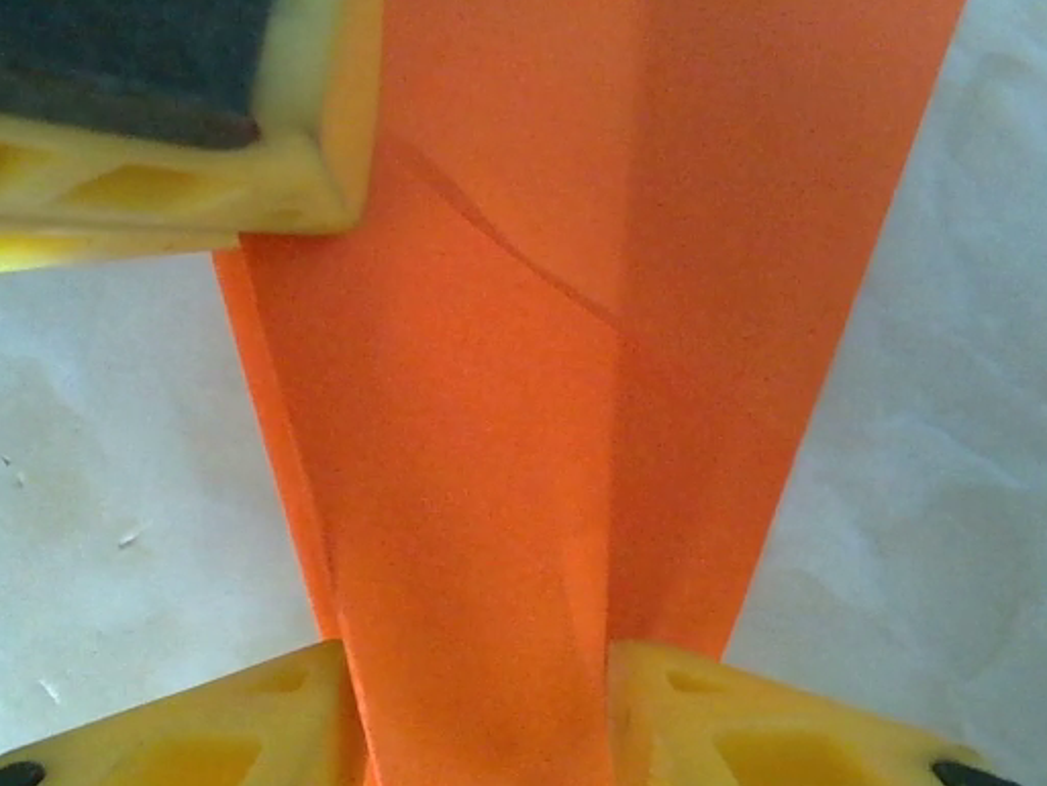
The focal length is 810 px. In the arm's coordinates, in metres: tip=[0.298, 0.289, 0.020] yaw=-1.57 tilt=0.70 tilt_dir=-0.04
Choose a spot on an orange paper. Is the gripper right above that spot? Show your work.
Orange paper: at (537, 384)
Going straight down, the gripper lands at: (488, 674)
Gap right in the image ≈ 0.007 m
Gap up in the image ≈ 0.037 m
Image right, in the arm's axes = (cos(yaw), sin(yaw)) = (cos(-1.57), sin(-1.57)) = (0.001, -1.000)
Image up, in the arm's axes = (-sin(yaw), cos(yaw)) = (1.000, 0.001)
Move = gap right * image right + gap up * image up = 0.007 * (0.001, -1.000) + 0.037 * (1.000, 0.001) = (0.037, -0.007) m
Target = tip + move = (0.298, 0.289) + (0.037, -0.007) = (0.335, 0.282) m
Distance to move = sqrt(0.037^2 + (-0.007)^2) = 0.038 m
Lined up (within 0.02 m)? 0.038 >= 0.02, so no
